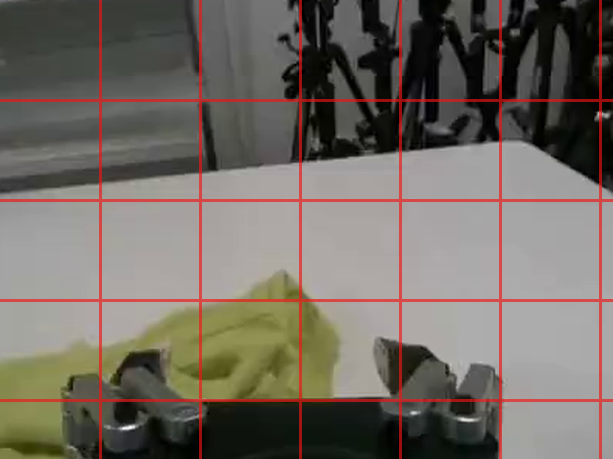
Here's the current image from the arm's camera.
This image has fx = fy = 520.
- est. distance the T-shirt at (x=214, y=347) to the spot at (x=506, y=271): 23 centimeters
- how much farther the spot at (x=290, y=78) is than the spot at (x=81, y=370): 107 centimeters
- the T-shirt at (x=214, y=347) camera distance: 30 centimeters
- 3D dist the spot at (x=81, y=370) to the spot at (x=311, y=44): 105 centimeters
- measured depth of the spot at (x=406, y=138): 125 centimeters
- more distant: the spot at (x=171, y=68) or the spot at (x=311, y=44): the spot at (x=171, y=68)
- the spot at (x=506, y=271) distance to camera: 39 centimeters
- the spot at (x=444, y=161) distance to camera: 64 centimeters
